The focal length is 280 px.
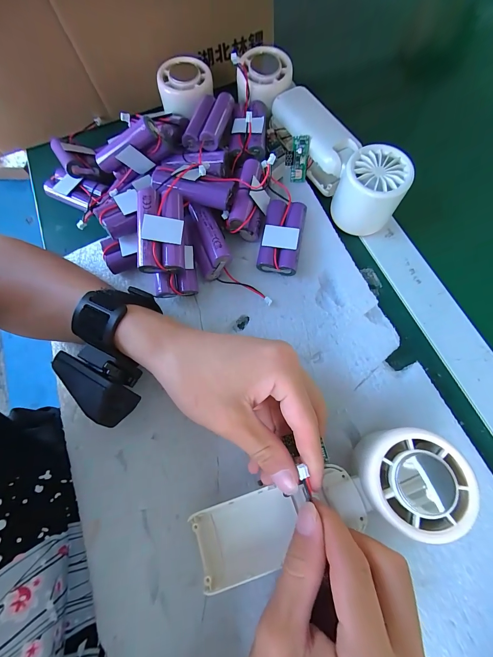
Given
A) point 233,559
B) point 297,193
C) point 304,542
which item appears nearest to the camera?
point 304,542

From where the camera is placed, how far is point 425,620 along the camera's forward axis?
0.573 feet

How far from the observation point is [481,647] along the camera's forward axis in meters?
0.17

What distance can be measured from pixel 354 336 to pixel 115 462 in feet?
0.70

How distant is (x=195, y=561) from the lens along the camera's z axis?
0.634 ft

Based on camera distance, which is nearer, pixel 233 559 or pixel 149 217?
pixel 233 559

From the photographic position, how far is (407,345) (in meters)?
0.24

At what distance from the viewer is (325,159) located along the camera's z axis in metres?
0.27

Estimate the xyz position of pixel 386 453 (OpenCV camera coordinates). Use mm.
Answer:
(79, 71, 162)

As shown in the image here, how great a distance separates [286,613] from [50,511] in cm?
20.0

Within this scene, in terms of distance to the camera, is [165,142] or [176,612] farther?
[165,142]

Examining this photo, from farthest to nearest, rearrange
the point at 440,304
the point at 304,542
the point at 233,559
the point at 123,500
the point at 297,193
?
the point at 297,193 > the point at 440,304 > the point at 123,500 > the point at 233,559 > the point at 304,542

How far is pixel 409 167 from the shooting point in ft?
0.77

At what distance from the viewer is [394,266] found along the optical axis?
0.883 ft

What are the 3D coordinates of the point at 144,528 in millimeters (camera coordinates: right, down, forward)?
(-72, 141, 202)

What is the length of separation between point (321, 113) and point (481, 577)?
0.39m

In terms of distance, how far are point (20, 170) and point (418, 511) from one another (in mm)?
1758

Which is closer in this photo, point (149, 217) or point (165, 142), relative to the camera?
point (149, 217)

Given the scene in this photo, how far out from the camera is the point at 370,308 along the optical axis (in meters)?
0.25

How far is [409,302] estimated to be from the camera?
25.5 centimetres

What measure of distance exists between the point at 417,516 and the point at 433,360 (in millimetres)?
131

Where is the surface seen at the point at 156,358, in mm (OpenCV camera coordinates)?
(-55, 18, 174)

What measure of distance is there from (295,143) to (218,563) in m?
0.34
